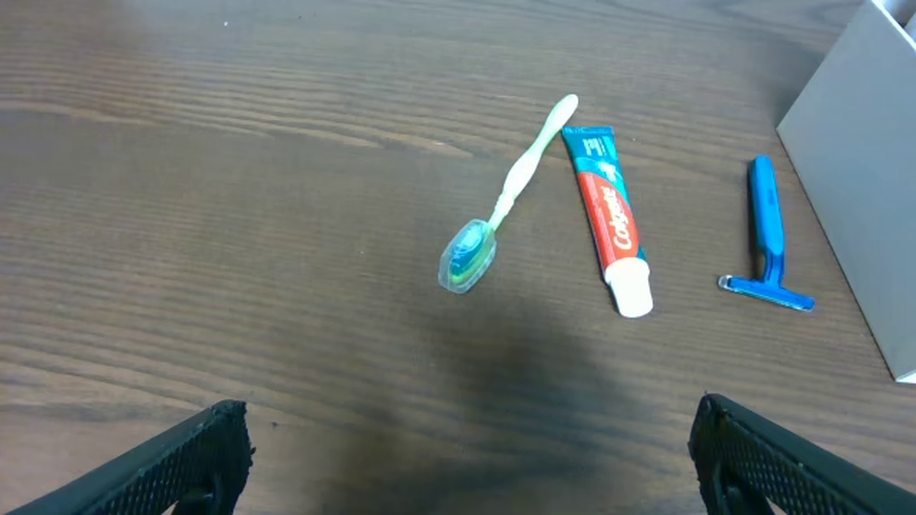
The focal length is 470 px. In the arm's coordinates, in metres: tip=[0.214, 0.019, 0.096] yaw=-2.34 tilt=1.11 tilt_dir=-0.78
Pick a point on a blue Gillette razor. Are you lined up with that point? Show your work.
Blue Gillette razor: at (765, 288)
Going straight down, the gripper lands at: (447, 512)
Gap right in the image: about 0.157 m
Gap up in the image: about 0.101 m
Image right, in the arm's axes = (cos(yaw), sin(yaw)) = (cos(-2.34), sin(-2.34)) = (-0.696, -0.718)
Image up, in the arm's axes = (-sin(yaw), cos(yaw)) = (0.718, -0.696)
Move = gap right * image right + gap up * image up = 0.157 * (-0.696, -0.718) + 0.101 * (0.718, -0.696) = (-0.037, -0.183) m
Goal = tip + move = (0.214, 0.019) + (-0.037, -0.183) = (0.177, -0.164) m
Distance to move = sqrt((-0.037)^2 + (-0.183)^2) = 0.187 m
Lined up (within 0.02 m)? 0.187 >= 0.02, so no
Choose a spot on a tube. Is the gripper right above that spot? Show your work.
Tube: at (590, 145)
Going straight down, the gripper lands at: (447, 512)
Gap right in the image: about 0.085 m
Gap up in the image: about 0.207 m
Image right, in the arm's axes = (cos(yaw), sin(yaw)) = (cos(-2.34), sin(-2.34)) = (-0.696, -0.718)
Image up, in the arm's axes = (-sin(yaw), cos(yaw)) = (0.718, -0.696)
Move = gap right * image right + gap up * image up = 0.085 * (-0.696, -0.718) + 0.207 * (0.718, -0.696) = (0.089, -0.205) m
Goal = tip + move = (0.214, 0.019) + (0.089, -0.205) = (0.303, -0.186) m
Distance to move = sqrt(0.089^2 + (-0.205)^2) = 0.223 m
Lined up (within 0.02 m)? 0.223 >= 0.02, so no
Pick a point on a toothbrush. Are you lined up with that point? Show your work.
Toothbrush: at (468, 255)
Going straight down, the gripper lands at: (447, 512)
Gap right in the image: about 0.007 m
Gap up in the image: about 0.112 m
Image right, in the arm's axes = (cos(yaw), sin(yaw)) = (cos(-2.34), sin(-2.34)) = (-0.696, -0.718)
Image up, in the arm's axes = (-sin(yaw), cos(yaw)) = (0.718, -0.696)
Move = gap right * image right + gap up * image up = 0.007 * (-0.696, -0.718) + 0.112 * (0.718, -0.696) = (0.076, -0.083) m
Goal = tip + move = (0.214, 0.019) + (0.076, -0.083) = (0.290, -0.064) m
Distance to move = sqrt(0.076^2 + (-0.083)^2) = 0.113 m
Lined up (within 0.02 m)? 0.113 >= 0.02, so no
